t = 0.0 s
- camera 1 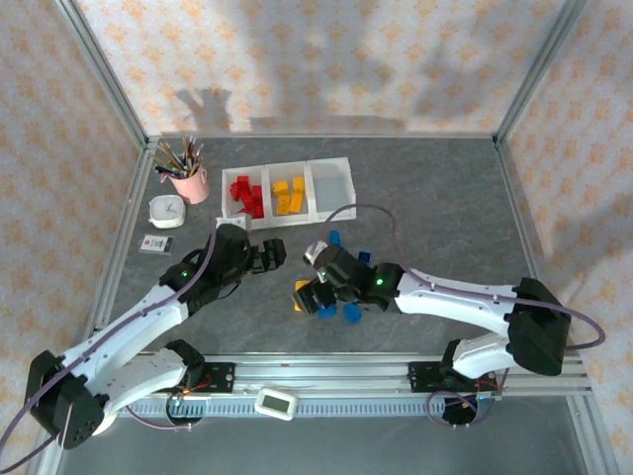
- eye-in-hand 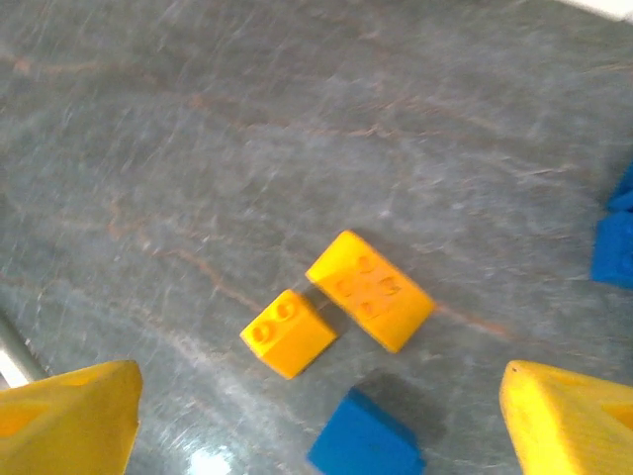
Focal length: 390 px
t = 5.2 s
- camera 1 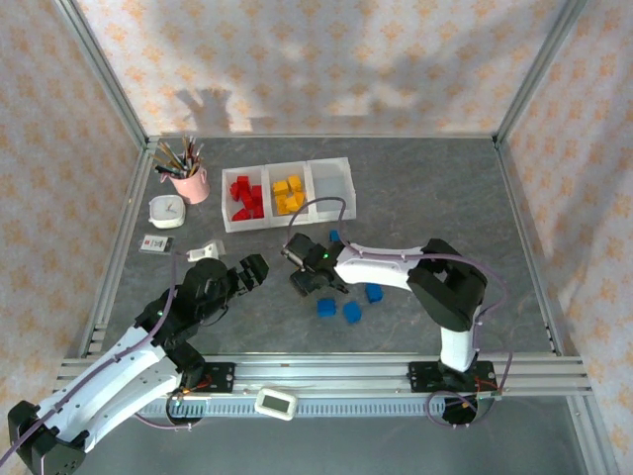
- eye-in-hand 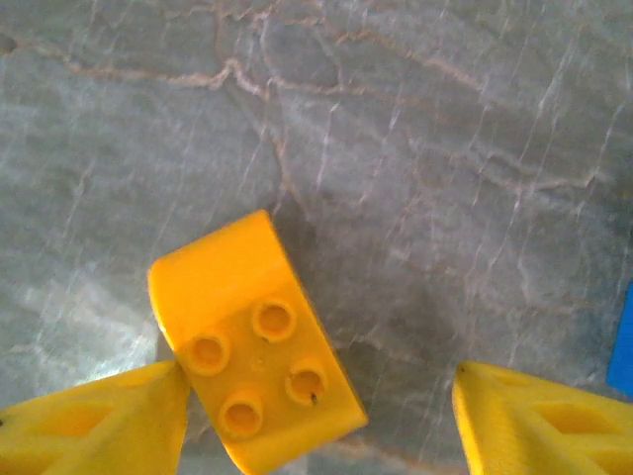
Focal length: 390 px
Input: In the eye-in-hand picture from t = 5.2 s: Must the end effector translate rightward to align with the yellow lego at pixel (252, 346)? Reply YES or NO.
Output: NO
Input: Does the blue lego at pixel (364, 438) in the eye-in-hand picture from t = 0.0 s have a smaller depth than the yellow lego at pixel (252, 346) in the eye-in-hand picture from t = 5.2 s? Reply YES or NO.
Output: NO
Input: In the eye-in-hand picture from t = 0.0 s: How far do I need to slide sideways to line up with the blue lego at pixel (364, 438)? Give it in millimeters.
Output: 19 right
